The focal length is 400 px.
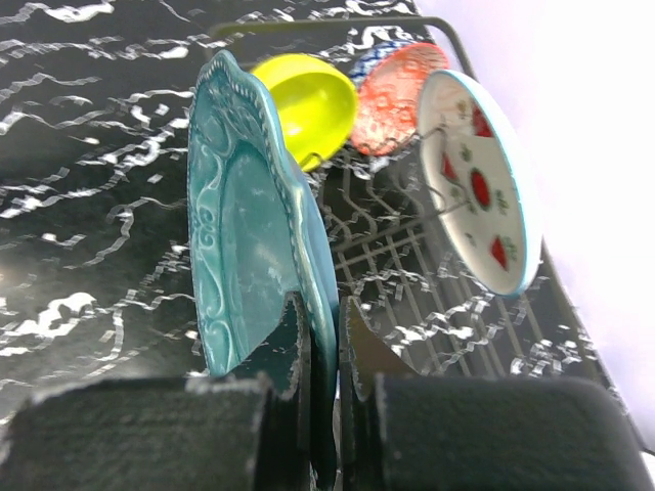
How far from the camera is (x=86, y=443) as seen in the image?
3.0cm

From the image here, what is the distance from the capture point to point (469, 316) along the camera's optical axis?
0.472 meters

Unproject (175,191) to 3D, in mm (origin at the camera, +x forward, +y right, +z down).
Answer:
(365, -143, -53)

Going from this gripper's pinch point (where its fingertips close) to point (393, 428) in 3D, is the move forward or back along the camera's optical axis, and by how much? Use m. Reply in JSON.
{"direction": "back", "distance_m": 0.108}

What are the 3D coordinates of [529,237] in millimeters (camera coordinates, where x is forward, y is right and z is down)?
(288, 143, -9)

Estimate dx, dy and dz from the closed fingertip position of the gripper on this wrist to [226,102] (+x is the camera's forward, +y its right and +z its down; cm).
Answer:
(1.6, -4.2, -8.0)

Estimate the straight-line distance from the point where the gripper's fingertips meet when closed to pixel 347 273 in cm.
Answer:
27.0

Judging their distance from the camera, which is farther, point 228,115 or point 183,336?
point 183,336

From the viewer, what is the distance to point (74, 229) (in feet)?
1.070

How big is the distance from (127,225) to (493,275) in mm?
330

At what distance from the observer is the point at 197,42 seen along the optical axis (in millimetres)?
403

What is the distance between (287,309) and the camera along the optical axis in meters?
0.124

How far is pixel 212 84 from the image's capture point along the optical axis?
0.170 m

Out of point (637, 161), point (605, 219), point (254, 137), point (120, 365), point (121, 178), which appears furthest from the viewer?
point (605, 219)

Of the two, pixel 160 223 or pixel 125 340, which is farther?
pixel 160 223

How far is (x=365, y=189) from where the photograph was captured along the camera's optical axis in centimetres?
44.9

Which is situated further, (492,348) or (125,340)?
(492,348)

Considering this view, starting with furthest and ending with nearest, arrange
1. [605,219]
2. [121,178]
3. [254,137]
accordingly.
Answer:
1. [605,219]
2. [121,178]
3. [254,137]

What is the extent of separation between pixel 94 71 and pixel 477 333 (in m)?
0.480

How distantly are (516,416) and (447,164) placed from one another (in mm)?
392

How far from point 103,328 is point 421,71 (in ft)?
1.235

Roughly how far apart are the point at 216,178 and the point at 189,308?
17.6cm

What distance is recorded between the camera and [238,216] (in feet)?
0.655

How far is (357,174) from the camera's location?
1.471 feet

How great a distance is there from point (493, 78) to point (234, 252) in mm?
447

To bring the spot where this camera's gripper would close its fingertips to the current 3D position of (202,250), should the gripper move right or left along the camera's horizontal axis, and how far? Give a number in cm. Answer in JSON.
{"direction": "left", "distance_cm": 7.0}

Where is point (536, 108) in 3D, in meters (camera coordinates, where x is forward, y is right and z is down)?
(0.473, 0.245, -0.168)
